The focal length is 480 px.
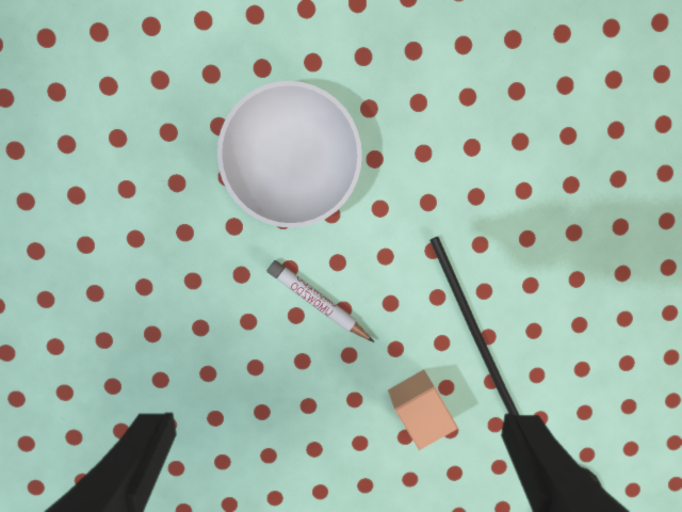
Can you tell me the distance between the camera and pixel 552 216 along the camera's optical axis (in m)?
0.35

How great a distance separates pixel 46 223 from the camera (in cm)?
33.4

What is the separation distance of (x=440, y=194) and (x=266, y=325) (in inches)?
6.17

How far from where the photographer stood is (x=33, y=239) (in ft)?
1.10

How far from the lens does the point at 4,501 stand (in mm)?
357

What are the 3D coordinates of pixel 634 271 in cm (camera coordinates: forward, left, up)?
(35.6, -21.7, -1.1)

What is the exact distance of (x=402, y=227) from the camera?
1.130 feet

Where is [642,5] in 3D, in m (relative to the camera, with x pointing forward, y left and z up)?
(0.332, -0.208, 0.173)

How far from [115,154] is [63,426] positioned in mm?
202

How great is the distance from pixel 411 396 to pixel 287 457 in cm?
11.0

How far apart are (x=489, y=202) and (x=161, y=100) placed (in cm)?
23.9

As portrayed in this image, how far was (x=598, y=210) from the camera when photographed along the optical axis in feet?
1.15

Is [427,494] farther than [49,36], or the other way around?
[427,494]

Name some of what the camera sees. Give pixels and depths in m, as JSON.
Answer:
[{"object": "bowl", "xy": [289, 154], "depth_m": 0.331}, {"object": "block", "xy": [421, 410], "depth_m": 0.325}, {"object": "pen", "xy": [317, 299], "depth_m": 0.338}]

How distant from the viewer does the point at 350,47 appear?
1.075ft

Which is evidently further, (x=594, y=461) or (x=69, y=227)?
(x=594, y=461)

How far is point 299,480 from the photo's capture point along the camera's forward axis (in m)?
0.36
